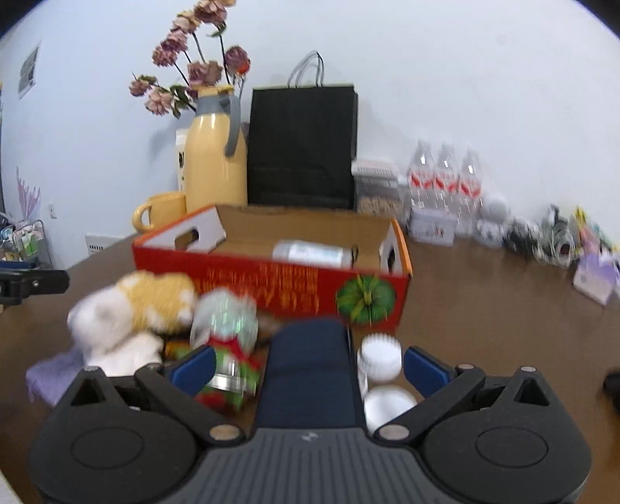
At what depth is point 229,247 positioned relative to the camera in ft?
1.63

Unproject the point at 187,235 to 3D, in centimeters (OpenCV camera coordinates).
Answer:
(-19.6, -7.1, 42.6)

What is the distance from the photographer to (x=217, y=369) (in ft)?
0.62

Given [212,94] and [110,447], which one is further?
[212,94]

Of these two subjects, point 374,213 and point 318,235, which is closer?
point 318,235

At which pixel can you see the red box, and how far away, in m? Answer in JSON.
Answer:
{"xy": [271, 271], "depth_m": 0.282}

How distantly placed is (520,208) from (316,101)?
59.0 centimetres

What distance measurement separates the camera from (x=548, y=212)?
0.58m

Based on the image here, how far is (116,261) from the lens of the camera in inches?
17.12

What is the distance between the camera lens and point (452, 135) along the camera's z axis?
0.59 metres

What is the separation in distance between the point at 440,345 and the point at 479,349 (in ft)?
0.16

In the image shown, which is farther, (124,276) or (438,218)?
(438,218)

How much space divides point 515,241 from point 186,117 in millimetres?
1002

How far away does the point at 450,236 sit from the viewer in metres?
0.58

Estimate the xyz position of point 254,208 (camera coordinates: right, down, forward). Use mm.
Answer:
(-100, -126, 495)

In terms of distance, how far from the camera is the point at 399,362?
23.7 centimetres

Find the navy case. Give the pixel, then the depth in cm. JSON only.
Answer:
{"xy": [310, 368], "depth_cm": 12.1}

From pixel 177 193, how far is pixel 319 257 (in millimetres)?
486

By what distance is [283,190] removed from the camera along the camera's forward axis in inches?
25.70
